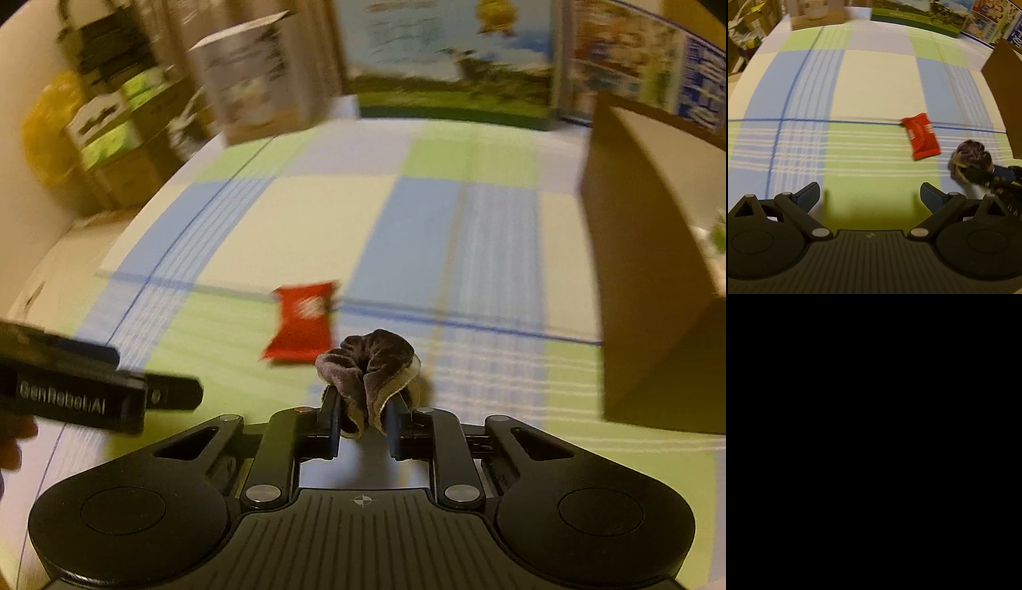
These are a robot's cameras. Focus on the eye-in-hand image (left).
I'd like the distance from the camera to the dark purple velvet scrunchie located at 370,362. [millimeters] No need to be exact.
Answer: 139
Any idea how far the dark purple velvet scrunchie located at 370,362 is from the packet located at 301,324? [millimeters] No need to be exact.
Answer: 92
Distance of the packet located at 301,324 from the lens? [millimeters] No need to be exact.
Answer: 219
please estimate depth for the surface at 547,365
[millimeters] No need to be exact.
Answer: 190
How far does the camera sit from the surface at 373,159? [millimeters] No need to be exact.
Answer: 362
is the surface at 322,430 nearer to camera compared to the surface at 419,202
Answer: yes
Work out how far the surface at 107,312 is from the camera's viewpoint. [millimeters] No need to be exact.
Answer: 286
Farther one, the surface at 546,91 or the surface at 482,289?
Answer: surface at 546,91
